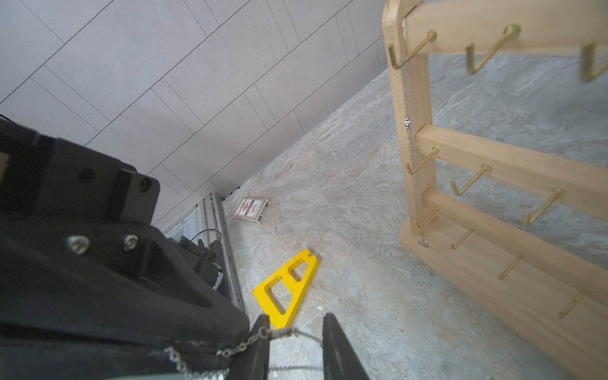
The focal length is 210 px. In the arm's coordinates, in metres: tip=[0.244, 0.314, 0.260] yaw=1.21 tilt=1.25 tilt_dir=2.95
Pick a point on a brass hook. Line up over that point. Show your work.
Brass hook: at (511, 32)
Going straight down, the gripper lands at: (388, 379)
Error right in the picture ≈ 0.126 m
Error up in the picture ≈ 0.096 m
Picture right, in the arm's axes = (cos(yaw), sin(yaw)) = (cos(1.21), sin(1.21)) = (0.353, 0.936)
Picture up, in the arm's axes = (-sin(yaw), cos(yaw)) = (-0.936, 0.353)
Move = error right × picture right + error up × picture up = 0.126 × (0.353, 0.936) + 0.096 × (-0.936, 0.353) = (-0.045, 0.152) m
Goal = tip + move = (0.244, 0.314) + (-0.045, 0.152) = (0.199, 0.466) m
Distance to move = √((-0.045)² + 0.152²) = 0.159 m
Lined up to begin with (within 0.02 m)? 0.159 ≥ 0.02, so no
